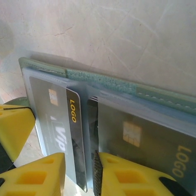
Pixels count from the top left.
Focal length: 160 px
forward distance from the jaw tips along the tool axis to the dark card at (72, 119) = 18 mm.
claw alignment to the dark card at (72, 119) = 5 mm to the left, 16 mm up.
